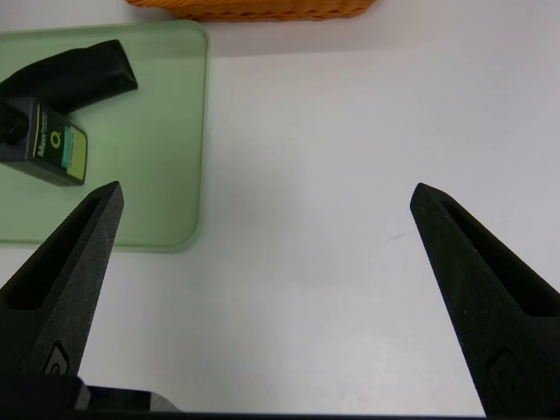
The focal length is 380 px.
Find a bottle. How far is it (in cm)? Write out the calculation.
Location: (39, 143)
Endpoints: (17, 169), (43, 104)
Span in the image = √((43 − 17)² + (169 − 104)²) = 70 px
True span ≈ 6.5 cm
Depth = focal length × true span ÷ span in the image = 380 × 6.5 ÷ 70 = 35.3 cm
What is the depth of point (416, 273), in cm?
36.8
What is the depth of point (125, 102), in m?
0.443
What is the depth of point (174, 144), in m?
0.425
